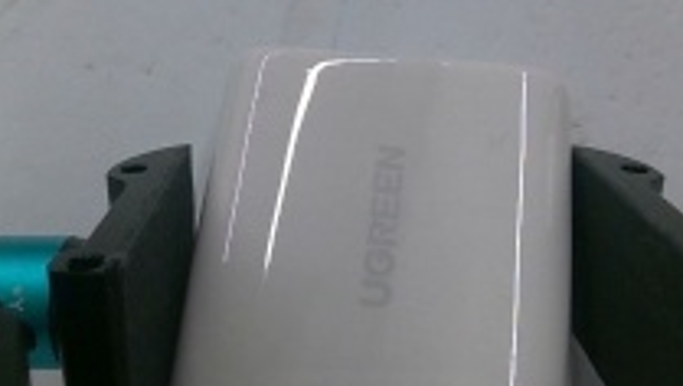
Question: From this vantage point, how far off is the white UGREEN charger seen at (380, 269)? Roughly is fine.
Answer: Roughly 0.08 meters

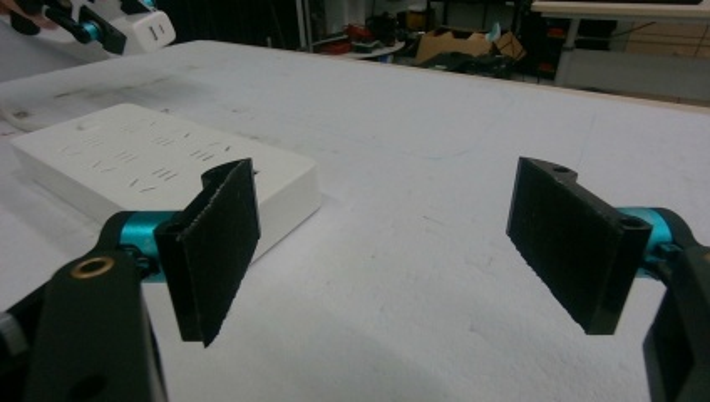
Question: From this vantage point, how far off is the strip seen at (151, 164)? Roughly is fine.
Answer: Roughly 0.21 meters

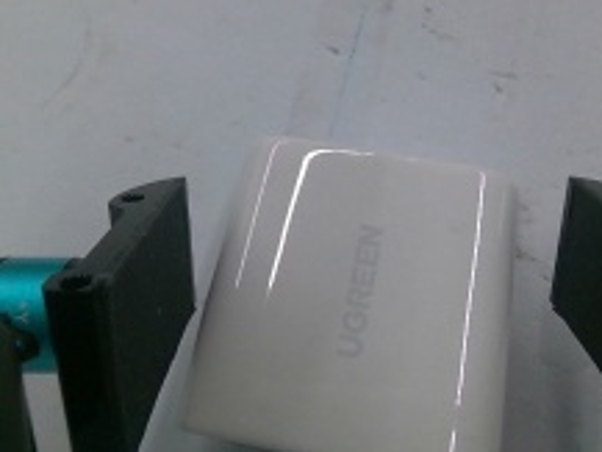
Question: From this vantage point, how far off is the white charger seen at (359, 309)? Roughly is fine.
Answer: Roughly 0.09 meters

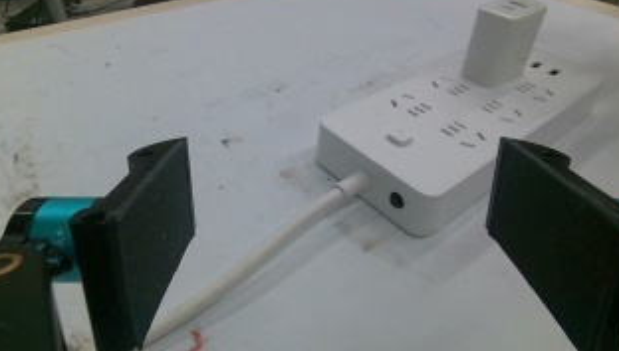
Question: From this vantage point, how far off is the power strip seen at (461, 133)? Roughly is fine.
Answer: Roughly 0.25 meters

